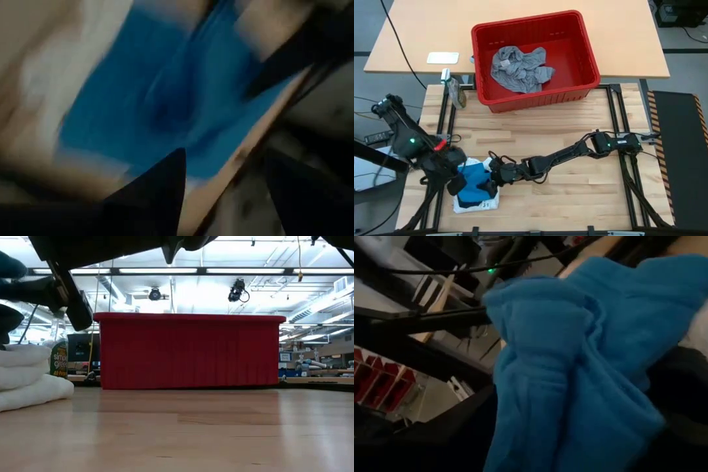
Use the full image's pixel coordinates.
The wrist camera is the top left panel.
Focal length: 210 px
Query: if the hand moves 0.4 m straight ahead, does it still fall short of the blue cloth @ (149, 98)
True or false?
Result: false
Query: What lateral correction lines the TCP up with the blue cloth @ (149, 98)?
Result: 91 mm to the left
